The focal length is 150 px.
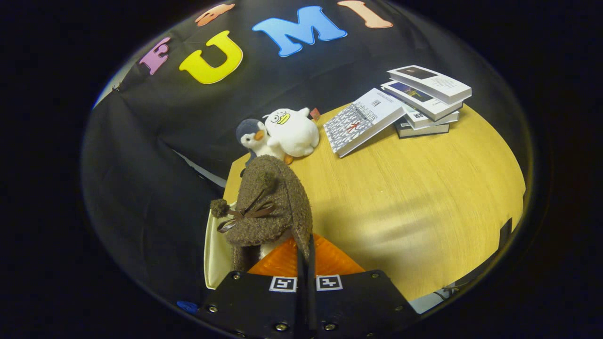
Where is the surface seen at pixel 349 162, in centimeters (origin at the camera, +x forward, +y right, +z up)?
(43.6, 12.6, 4.3)

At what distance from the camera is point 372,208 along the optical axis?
0.334 m

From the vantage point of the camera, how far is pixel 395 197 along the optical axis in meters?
0.317

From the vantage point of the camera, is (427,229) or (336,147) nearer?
(427,229)

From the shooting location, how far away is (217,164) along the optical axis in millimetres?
960

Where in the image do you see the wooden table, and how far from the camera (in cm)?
[415, 197], 29.0 cm

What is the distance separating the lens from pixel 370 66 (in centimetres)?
51.7

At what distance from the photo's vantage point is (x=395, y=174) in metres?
0.344

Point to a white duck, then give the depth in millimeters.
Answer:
(292, 132), 467 millimeters

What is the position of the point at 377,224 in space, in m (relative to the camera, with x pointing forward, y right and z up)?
(0.309, 0.163, -0.127)

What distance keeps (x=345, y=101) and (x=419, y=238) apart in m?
0.749

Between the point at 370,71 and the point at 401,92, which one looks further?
the point at 370,71

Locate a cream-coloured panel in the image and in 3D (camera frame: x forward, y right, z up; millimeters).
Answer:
[215,254], at (279, -216, -218)

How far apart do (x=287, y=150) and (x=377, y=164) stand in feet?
0.959

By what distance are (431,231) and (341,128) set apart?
41.7cm

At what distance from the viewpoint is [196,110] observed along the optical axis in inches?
24.26

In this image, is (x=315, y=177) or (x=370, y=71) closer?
(x=315, y=177)

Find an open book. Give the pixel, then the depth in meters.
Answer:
(360, 121), 0.410 meters

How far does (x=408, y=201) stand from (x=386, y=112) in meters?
0.268

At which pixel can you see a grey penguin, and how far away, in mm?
(254, 136), 447 mm

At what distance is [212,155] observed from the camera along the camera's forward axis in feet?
2.907

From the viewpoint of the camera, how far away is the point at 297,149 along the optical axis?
0.506 metres

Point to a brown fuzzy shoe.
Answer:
[270,202]
